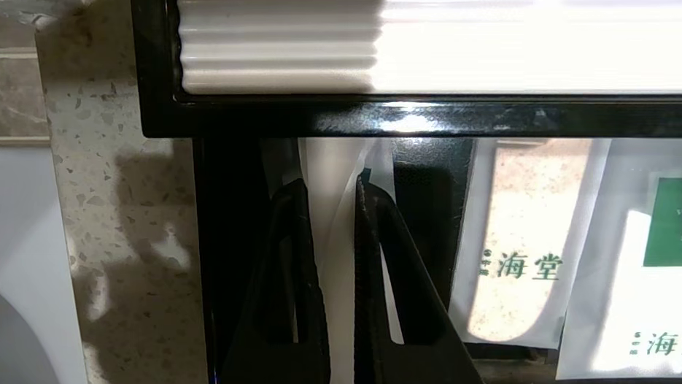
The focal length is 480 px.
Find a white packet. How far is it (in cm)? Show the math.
Location: (535, 177)
Opposite edges: (462, 228), (581, 248)
Apparent size = sqrt((581 - 462)**2 + (248 - 228)**2) = 121 px
Real size ~ 3.7 cm
Depth = focal length * real size / apparent size = 480 * 3.7 / 121 = 14.7 cm
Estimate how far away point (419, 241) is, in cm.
15.1
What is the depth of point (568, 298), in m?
0.153
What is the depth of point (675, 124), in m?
0.105
